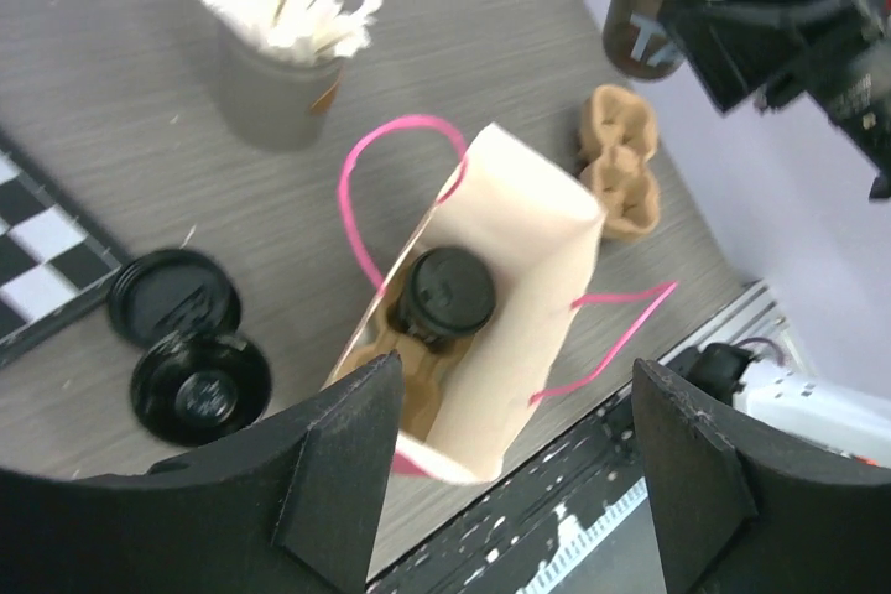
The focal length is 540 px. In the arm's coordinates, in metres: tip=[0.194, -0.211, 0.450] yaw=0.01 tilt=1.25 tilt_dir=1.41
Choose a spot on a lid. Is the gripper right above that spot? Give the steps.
Lid: at (172, 293)
Going straight down, the gripper lands at: (310, 448)
Gap right in the image: about -0.134 m
Gap up in the image: about 0.120 m
Image right, in the arm's axes = (cos(yaw), sin(yaw)) = (cos(0.01), sin(0.01)) = (1.000, 0.010)
Image up, in the arm's axes = (-sin(yaw), cos(yaw)) = (-0.010, 1.000)
Move = gap right * image right + gap up * image up = -0.134 * (1.000, 0.010) + 0.120 * (-0.010, 1.000) = (-0.135, 0.119) m
Target = tip + move = (0.194, -0.211) + (-0.135, 0.119) = (0.059, -0.092) m
Distance to move = sqrt((-0.135)^2 + 0.119^2) = 0.180 m
Lined up (within 0.02 m)? 0.180 >= 0.02, so no
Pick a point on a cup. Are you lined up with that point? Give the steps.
Cup: at (275, 95)
Going straight down, the gripper lands at: (310, 448)
Gap right in the image: about -0.082 m
Gap up in the image: about 0.298 m
Image right, in the arm's axes = (cos(yaw), sin(yaw)) = (cos(0.01), sin(0.01)) = (1.000, 0.010)
Image up, in the arm's axes = (-sin(yaw), cos(yaw)) = (-0.010, 1.000)
Move = gap right * image right + gap up * image up = -0.082 * (1.000, 0.010) + 0.298 * (-0.010, 1.000) = (-0.085, 0.297) m
Target = tip + move = (0.194, -0.211) + (-0.085, 0.297) = (0.109, 0.086) m
Distance to move = sqrt((-0.085)^2 + 0.297^2) = 0.309 m
Lined up (within 0.02 m)? 0.309 >= 0.02, so no
